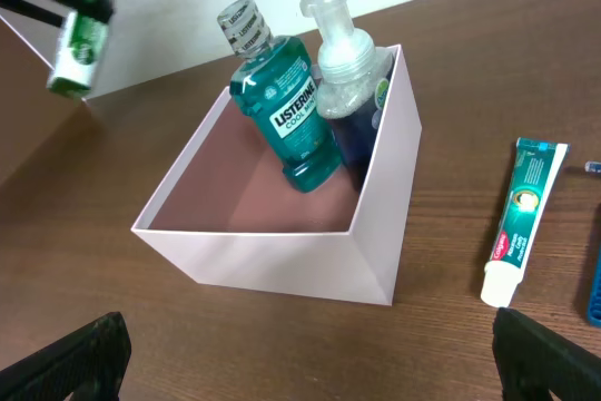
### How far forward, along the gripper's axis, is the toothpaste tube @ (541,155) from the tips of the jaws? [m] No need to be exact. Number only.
0.19

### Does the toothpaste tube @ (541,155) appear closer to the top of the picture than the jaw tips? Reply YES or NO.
YES

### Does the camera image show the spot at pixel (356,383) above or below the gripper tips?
below

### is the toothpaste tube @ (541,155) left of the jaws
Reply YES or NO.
NO

